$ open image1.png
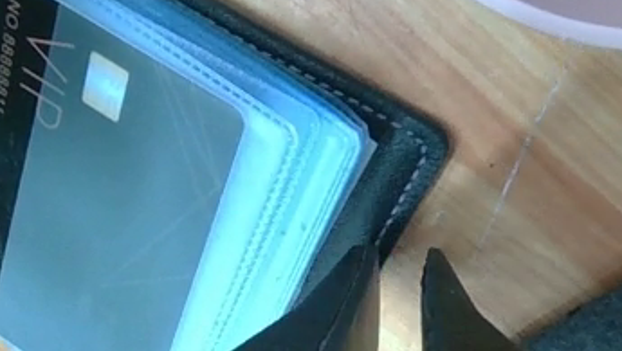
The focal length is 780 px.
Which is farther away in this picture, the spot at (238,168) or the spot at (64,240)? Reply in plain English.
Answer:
Farther: the spot at (64,240)
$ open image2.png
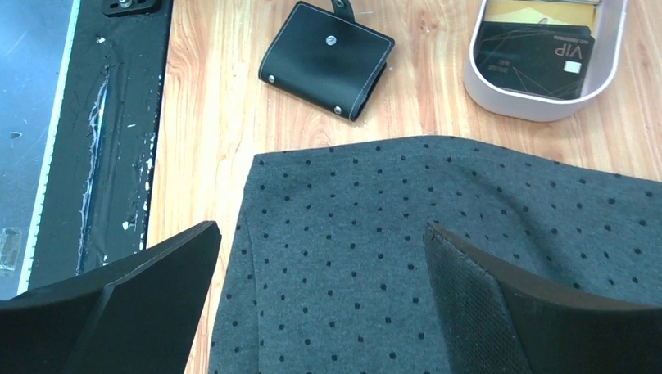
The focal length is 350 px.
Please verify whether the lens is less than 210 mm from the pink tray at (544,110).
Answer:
nope
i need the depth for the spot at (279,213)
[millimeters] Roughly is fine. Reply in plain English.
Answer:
Close to 306 mm.
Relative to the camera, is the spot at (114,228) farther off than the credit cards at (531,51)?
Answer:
yep
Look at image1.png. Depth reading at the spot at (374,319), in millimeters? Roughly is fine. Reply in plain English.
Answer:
Close to 147 mm.
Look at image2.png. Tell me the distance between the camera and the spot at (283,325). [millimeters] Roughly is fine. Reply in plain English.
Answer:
Somewhere near 258 mm.
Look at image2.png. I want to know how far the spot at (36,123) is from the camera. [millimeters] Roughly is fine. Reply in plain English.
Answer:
385 mm from the camera.
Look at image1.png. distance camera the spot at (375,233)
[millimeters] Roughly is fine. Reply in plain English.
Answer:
Depth: 147 mm.
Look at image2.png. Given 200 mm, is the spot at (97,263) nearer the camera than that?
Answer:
nope
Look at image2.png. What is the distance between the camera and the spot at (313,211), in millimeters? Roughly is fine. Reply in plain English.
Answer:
That's 295 mm.
